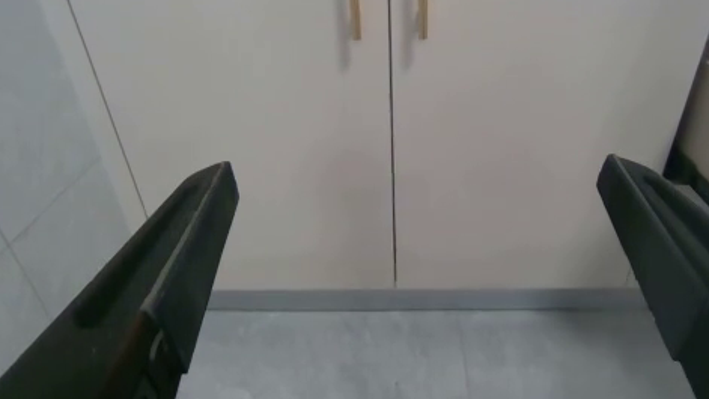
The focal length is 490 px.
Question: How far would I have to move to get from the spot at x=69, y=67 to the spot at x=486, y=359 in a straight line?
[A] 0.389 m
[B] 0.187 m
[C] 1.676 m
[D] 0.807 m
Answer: D

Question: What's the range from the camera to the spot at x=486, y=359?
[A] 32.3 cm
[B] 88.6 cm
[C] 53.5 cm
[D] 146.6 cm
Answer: B

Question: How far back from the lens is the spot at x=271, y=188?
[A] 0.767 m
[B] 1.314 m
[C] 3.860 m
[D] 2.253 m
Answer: A

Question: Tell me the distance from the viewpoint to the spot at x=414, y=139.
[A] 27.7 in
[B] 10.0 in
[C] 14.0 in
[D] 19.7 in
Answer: A

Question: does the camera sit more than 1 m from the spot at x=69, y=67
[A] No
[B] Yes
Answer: A

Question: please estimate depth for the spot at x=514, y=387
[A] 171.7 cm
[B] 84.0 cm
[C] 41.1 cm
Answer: B

